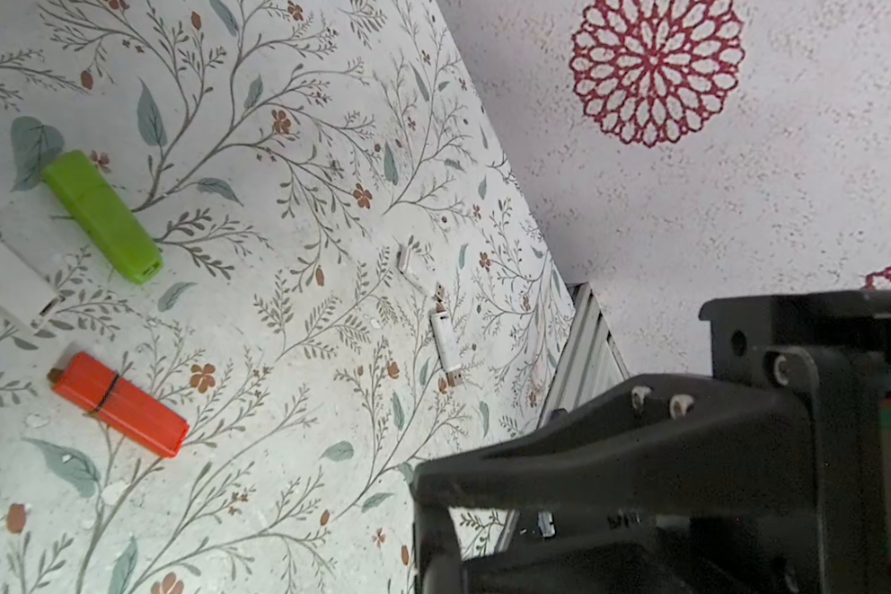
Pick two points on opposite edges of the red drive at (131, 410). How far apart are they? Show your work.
Physical span ≈ 5.5 cm
Opposite edges: (65, 369), (182, 441)
Span in pixels = √((182 - 65)² + (441 - 369)²) = 137 px
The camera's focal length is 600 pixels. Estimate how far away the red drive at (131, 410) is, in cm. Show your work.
Depth = focal length × physical span / span in pixels = 600 × 5.5 / 137 = 24.1 cm
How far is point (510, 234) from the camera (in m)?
0.627
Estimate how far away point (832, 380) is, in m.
0.125
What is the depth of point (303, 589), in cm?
31.4
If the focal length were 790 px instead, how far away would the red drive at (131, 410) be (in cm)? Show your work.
Depth = focal length × physical span / span in pixels = 790 × 5.5 / 137 = 31.7 cm
